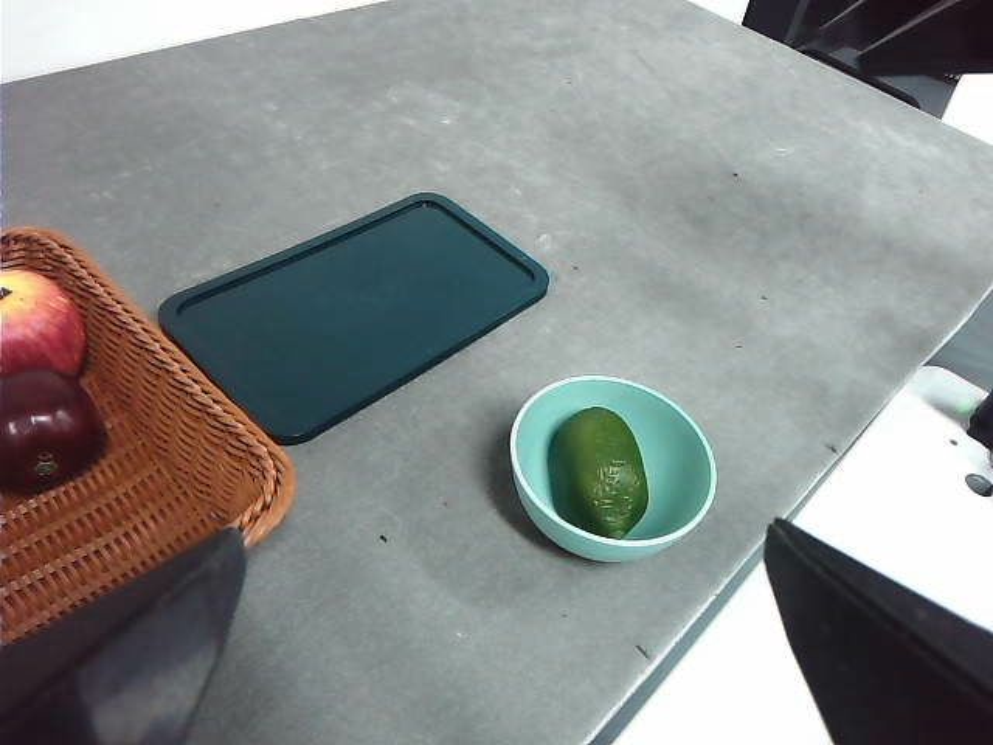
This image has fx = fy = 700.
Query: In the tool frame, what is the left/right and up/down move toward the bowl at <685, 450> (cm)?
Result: 10.9 cm right / 12.7 cm down
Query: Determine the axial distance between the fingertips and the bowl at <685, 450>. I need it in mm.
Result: 287 mm
